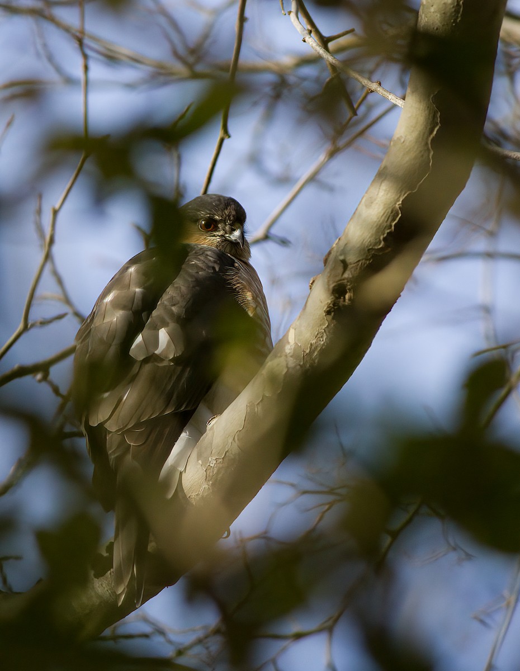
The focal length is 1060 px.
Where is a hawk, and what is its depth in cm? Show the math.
Location: (166, 362)
Edge pixels: (119, 603), (223, 197)
Apparent span = sqrt((223 - 119)^2 + (603 - 197)^2) = 419 px
True span ≈ 28.0 cm
Depth = focal length * true span / apparent span = 1060 * 28.0 / 419 = 70.8 cm
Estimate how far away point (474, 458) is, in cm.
36.8
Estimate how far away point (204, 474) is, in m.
0.60
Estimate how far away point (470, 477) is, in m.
0.37
